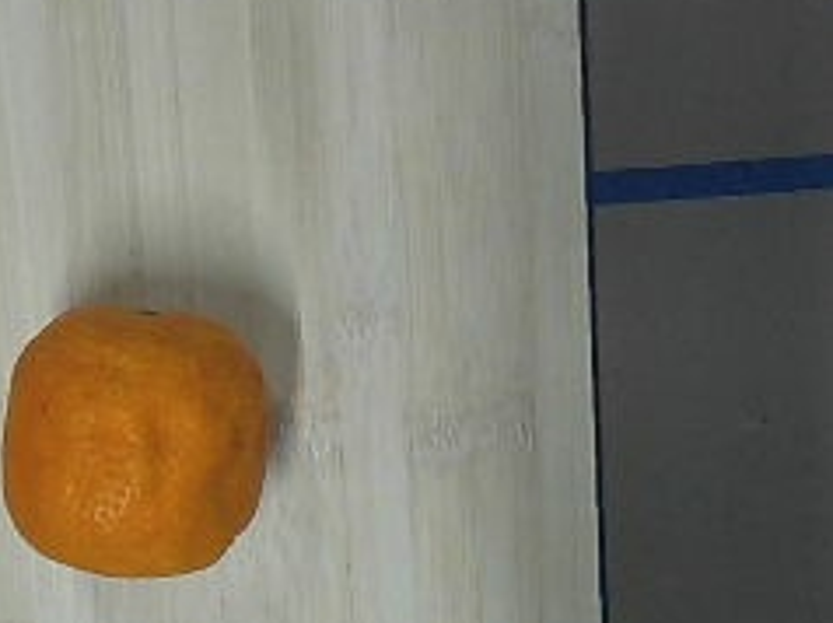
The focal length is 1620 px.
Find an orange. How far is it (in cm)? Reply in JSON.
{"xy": [134, 446], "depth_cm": 41.0}
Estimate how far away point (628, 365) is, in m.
0.476
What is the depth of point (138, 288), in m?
0.469
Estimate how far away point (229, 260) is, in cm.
46.7
